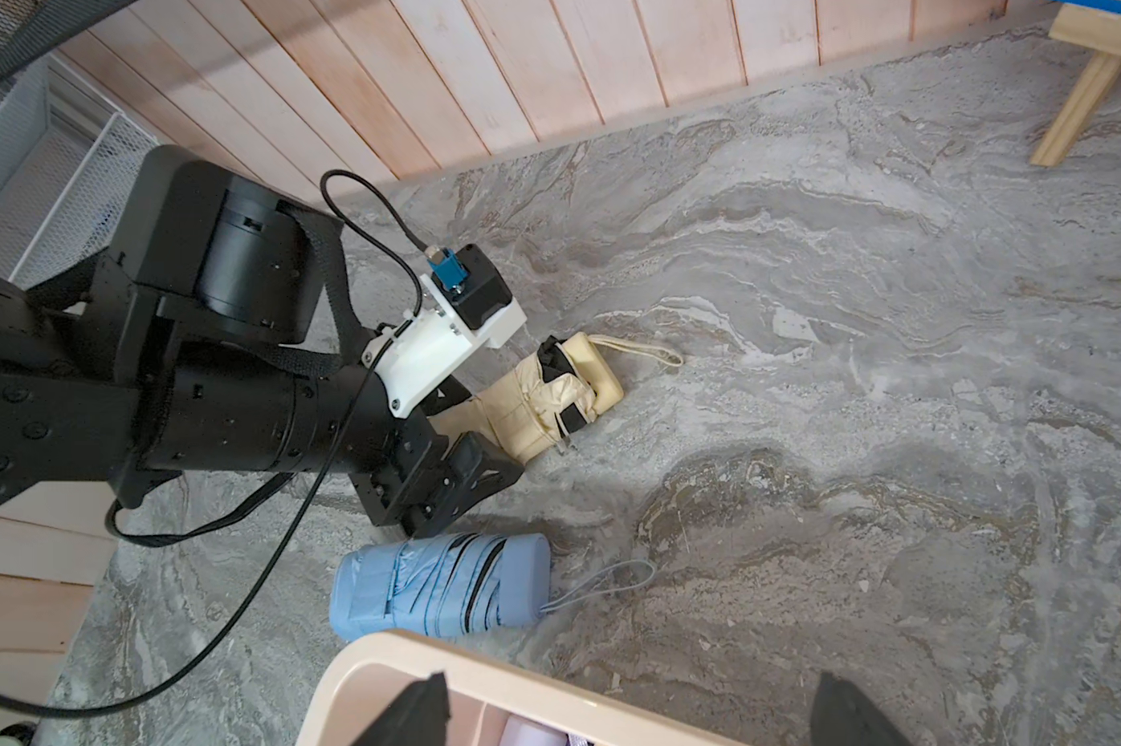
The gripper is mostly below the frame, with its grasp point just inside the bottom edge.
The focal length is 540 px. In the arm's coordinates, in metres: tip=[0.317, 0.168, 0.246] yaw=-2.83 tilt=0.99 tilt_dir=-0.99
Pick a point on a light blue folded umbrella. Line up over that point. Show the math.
Light blue folded umbrella: pixel (442, 585)
Going straight down, the gripper lands at: (804, 704)
Gap right in the picture ~ -0.216 m
Gap up in the picture ~ 0.062 m
Picture right, in the arm's axes = (cos(yaw), sin(yaw)) = (cos(-2.83), sin(-2.83)) = (-0.952, -0.307)
Picture up, in the arm's axes = (-sin(yaw), cos(yaw)) = (0.307, -0.952)
Move = gap right * picture right + gap up * picture up = -0.216 * (-0.952, -0.307) + 0.062 * (0.307, -0.952) = (0.225, 0.007) m
Target = tip + move = (0.317, 0.168) + (0.225, 0.007) = (0.542, 0.175) m
Distance to move = sqrt(0.225**2 + 0.007**2) = 0.225 m
Lined up to begin with (within 0.02 m)? 0.225 >= 0.02, so no
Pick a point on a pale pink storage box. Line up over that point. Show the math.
Pale pink storage box: pixel (561, 702)
Going straight down, the gripper lands at: (804, 704)
Gap right in the picture ~ -0.066 m
Gap up in the picture ~ 0.000 m
Picture right, in the arm's axes = (cos(yaw), sin(yaw)) = (cos(-2.83), sin(-2.83)) = (-0.952, -0.307)
Picture up, in the arm's axes = (-sin(yaw), cos(yaw)) = (0.307, -0.952)
Move = gap right * picture right + gap up * picture up = -0.066 * (-0.952, -0.307) + 0.000 * (0.307, -0.952) = (0.063, 0.020) m
Target = tip + move = (0.317, 0.168) + (0.063, 0.020) = (0.380, 0.188) m
Distance to move = sqrt(0.063**2 + 0.020**2) = 0.066 m
Lined up to begin with (within 0.02 m)? 0.066 >= 0.02, so no
